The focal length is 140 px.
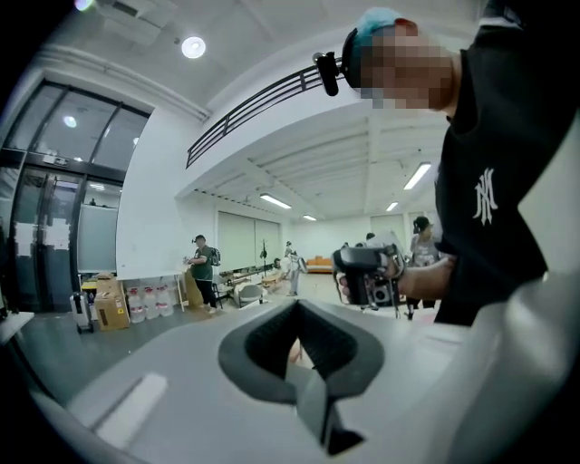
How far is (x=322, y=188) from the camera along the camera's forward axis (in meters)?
3.411

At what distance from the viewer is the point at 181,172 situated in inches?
103.80

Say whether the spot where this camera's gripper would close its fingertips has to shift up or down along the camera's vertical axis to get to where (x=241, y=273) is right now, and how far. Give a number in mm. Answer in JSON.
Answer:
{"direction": "down", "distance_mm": 1331}

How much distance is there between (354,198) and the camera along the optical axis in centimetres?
404.6

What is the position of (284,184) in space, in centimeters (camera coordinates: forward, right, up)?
(309.0, -21.1, 109.8)

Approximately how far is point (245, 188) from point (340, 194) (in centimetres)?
262.3

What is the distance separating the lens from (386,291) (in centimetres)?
21.5

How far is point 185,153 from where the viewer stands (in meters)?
2.676

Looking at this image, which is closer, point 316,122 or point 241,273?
point 316,122

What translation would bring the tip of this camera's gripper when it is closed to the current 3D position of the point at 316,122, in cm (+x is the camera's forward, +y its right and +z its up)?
(106.7, 23.4, 117.0)

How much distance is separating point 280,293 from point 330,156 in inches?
148.56

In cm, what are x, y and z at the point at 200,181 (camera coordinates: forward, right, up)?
(211.9, -167.1, 89.9)

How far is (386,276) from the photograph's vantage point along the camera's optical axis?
0.712 feet

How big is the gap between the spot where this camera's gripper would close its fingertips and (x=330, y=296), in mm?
3928

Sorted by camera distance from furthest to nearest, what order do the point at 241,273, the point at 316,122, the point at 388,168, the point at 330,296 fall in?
the point at 241,273, the point at 330,296, the point at 388,168, the point at 316,122

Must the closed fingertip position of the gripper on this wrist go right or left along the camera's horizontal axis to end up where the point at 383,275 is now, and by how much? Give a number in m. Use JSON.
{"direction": "right", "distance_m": 0.158}

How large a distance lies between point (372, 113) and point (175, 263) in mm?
4151

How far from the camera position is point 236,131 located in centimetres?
158.6

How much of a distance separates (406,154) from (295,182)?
7.504 feet

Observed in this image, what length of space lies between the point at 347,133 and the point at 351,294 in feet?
6.732

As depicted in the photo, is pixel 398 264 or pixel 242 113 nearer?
pixel 398 264

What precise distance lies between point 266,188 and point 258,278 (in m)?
3.034

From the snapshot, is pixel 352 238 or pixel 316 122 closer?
pixel 316 122

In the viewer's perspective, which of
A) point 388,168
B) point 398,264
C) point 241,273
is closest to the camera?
point 398,264

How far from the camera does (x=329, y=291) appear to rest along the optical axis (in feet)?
12.859

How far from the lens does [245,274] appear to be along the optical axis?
13.495 ft

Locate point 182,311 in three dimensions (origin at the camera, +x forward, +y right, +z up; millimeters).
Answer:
(1941, -2087, -1515)
